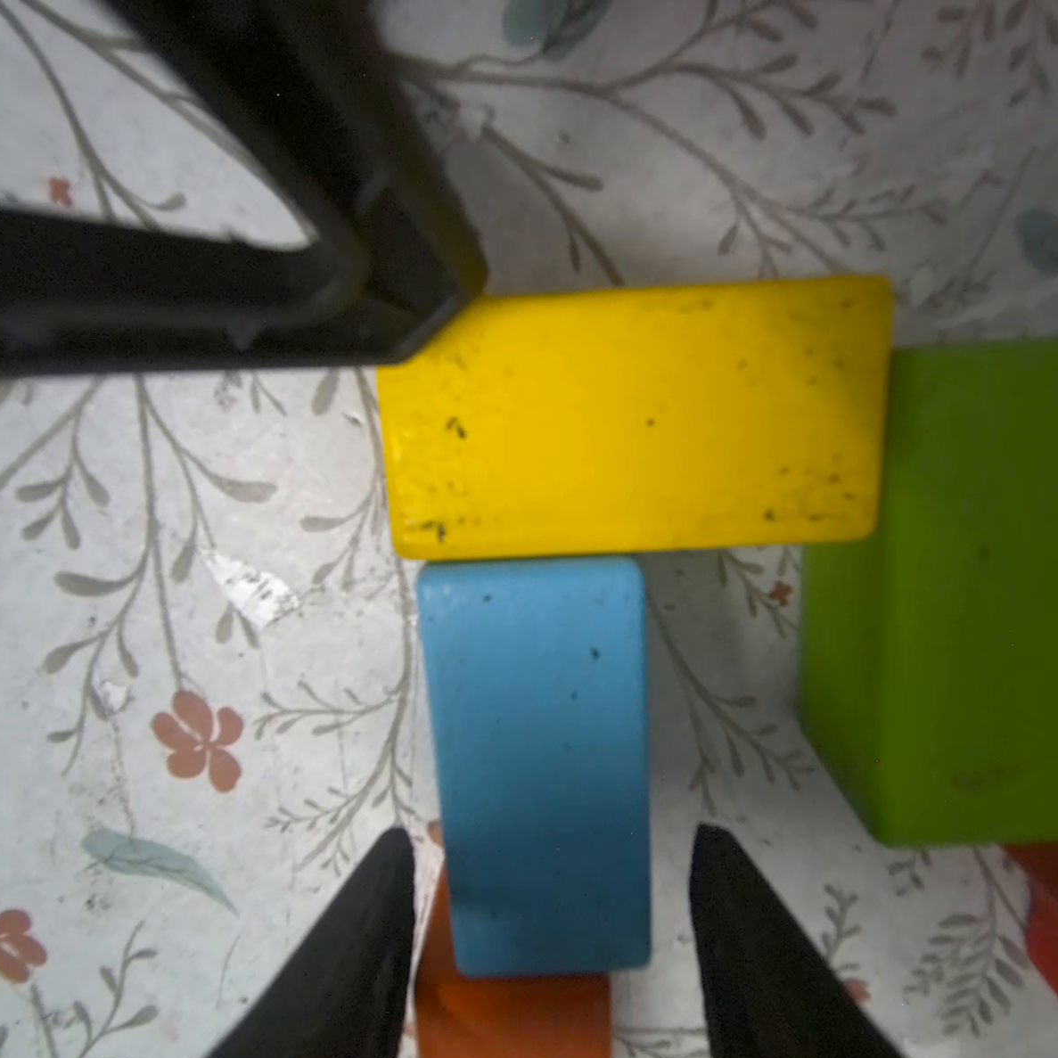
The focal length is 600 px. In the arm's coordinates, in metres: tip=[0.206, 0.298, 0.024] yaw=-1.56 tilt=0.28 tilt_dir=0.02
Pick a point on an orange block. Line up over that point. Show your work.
Orange block: at (510, 1022)
Going straight down, the gripper lands at: (565, 866)
Gap right in the picture ≈ -0.007 m
Gap up in the picture ≈ -0.015 m
Picture right, in the arm's axes = (cos(yaw), sin(yaw)) = (cos(-1.56), sin(-1.56)) = (0.011, -1.000)
Picture up, in the arm's axes = (-sin(yaw), cos(yaw)) = (1.000, 0.011)
Move = gap right · picture right + gap up · picture up = -0.007 · (0.011, -1.000) + (-0.015) · (1.000, 0.011) = (-0.015, 0.007) m
Goal = tip + move = (0.206, 0.298) + (-0.015, 0.007) = (0.191, 0.305) m
Distance to move = √((-0.015)² + 0.007²) = 0.017 m
Lined up before the move (within 0.02 m)? 0.017 < 0.02, so yes
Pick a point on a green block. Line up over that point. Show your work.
Green block: at (982, 594)
Going straight down, the gripper lands at: (565, 866)
Gap right in the picture ≈ 0.050 m
Gap up in the picture ≈ 0.047 m
Picture right, in the arm's axes = (cos(yaw), sin(yaw)) = (cos(-1.56), sin(-1.56)) = (0.011, -1.000)
Picture up, in the arm's axes = (-sin(yaw), cos(yaw)) = (1.000, 0.011)
Move = gap right · picture right + gap up · picture up = 0.050 · (0.011, -1.000) + 0.047 · (1.000, 0.011) = (0.048, -0.049) m
Goal = tip + move = (0.206, 0.298) + (0.048, -0.049) = (0.254, 0.249) m
Distance to move = √(0.048² + (-0.049)²) = 0.069 m
Lined up before the move (within 0.02 m)? 0.069 ≥ 0.02, so no
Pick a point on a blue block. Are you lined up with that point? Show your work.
Blue block: at (532, 742)
Going straight down, the gripper lands at: (565, 866)
Gap right in the picture ≈ -0.004 m
Gap up in the picture ≈ 0.028 m
Picture right, in the arm's axes = (cos(yaw), sin(yaw)) = (cos(-1.56), sin(-1.56)) = (0.011, -1.000)
Picture up, in the arm's axes = (-sin(yaw), cos(yaw)) = (1.000, 0.011)
Move = gap right · picture right + gap up · picture up = -0.004 · (0.011, -1.000) + 0.028 · (1.000, 0.011) = (0.028, 0.004) m
Goal = tip + move = (0.206, 0.298) + (0.028, 0.004) = (0.234, 0.302) m
Distance to move = √(0.028² + 0.004²) = 0.028 m
Lined up (within 0.02 m)? 0.028 ≥ 0.02, so no
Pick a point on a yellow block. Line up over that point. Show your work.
Yellow block: at (635, 416)
Going straight down, the gripper lands at: (565, 866)
Gap right in the picture ≈ 0.008 m
Gap up in the picture ≈ 0.066 m
Picture right, in the arm's axes = (cos(yaw), sin(yaw)) = (cos(-1.56), sin(-1.56)) = (0.011, -1.000)
Picture up, in the arm's axes = (-sin(yaw), cos(yaw)) = (1.000, 0.011)
Move = gap right · picture right + gap up · picture up = 0.008 · (0.011, -1.000) + 0.066 · (1.000, 0.011) = (0.066, -0.007) m
Goal = tip + move = (0.206, 0.298) + (0.066, -0.007) = (0.272, 0.291) m
Distance to move = √(0.066² + (-0.007)²) = 0.066 m
Lined up before the move (within 0.02 m)? 0.066 ≥ 0.02, so no
